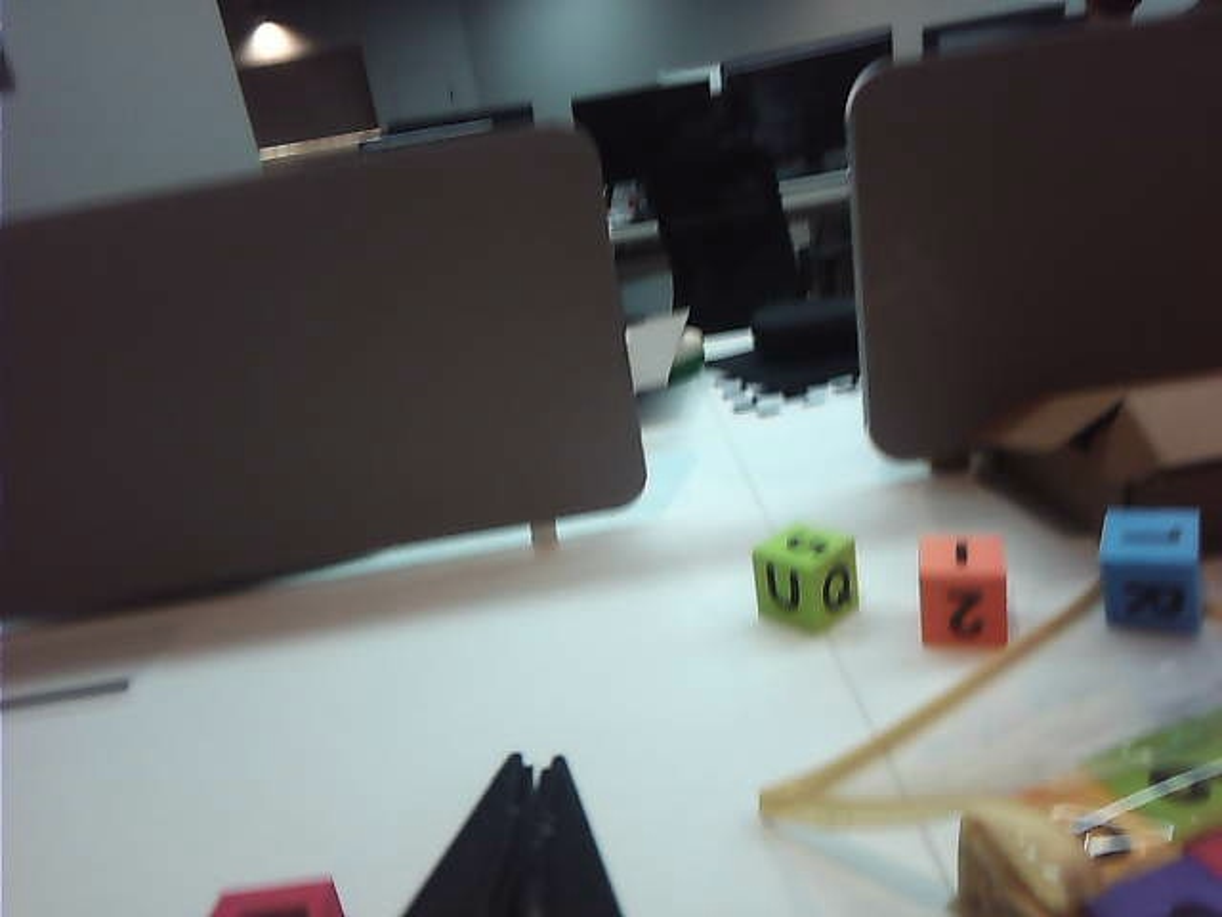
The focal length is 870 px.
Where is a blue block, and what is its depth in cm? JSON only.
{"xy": [1150, 566], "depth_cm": 51.5}
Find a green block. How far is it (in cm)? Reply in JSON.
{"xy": [802, 579], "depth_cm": 57.6}
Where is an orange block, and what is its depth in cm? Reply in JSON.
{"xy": [965, 591], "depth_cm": 53.8}
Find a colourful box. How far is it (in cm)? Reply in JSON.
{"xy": [1089, 862], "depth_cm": 30.1}
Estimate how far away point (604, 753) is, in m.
0.51
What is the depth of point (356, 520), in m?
0.76
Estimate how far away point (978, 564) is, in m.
0.54
